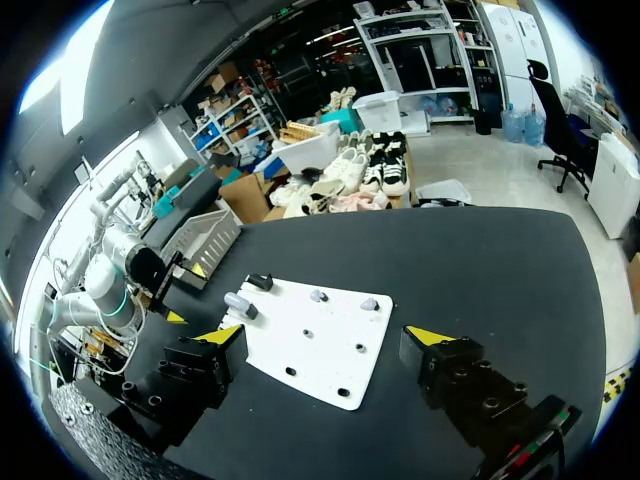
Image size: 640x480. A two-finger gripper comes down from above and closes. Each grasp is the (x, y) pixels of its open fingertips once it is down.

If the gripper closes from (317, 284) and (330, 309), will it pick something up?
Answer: Yes

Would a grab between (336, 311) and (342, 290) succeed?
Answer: No

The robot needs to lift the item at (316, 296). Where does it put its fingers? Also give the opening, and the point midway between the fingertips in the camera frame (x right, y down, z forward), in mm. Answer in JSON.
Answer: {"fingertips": [[318, 308], [322, 288]], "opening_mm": 36, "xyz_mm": [-6, 71, 313]}

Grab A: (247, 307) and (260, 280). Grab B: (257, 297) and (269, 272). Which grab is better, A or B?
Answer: B

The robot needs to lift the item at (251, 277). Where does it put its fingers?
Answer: [[246, 289], [283, 279]]

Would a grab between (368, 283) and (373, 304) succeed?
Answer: No

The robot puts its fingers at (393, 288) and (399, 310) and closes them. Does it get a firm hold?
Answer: No

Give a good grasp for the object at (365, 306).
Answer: [[367, 295], [372, 317]]

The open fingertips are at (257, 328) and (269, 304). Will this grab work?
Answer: No

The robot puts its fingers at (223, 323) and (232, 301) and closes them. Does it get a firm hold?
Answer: No

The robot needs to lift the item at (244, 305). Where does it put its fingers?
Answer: [[238, 319], [250, 297]]

